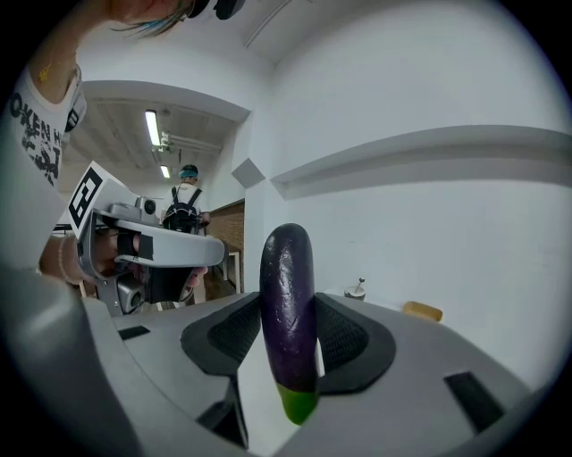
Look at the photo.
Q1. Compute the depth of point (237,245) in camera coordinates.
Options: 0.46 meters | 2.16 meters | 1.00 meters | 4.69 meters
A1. 2.16 meters

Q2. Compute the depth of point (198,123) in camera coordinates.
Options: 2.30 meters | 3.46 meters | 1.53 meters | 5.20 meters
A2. 2.30 meters

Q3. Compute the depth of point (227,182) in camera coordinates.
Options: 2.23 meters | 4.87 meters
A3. 2.23 meters

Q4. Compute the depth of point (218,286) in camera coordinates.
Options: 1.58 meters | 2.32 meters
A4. 2.32 meters

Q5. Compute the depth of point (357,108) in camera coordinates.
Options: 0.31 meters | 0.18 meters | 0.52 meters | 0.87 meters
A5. 0.52 meters

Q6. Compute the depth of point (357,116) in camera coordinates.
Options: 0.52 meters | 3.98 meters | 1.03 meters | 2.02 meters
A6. 0.52 meters

